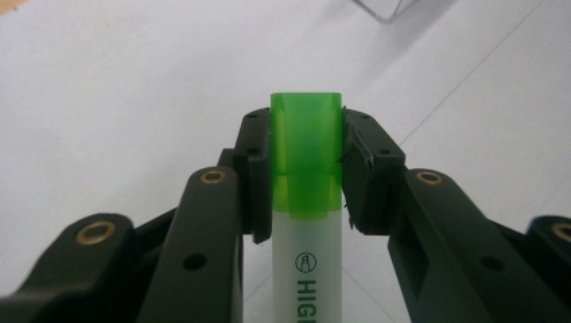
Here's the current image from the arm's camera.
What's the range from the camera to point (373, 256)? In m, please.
0.18 meters
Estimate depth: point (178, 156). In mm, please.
201 millimeters
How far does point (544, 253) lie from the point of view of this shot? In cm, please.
6 centimeters
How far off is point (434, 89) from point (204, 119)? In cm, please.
17 centimeters
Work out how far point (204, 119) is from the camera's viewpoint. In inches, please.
8 inches
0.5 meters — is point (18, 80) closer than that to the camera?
yes
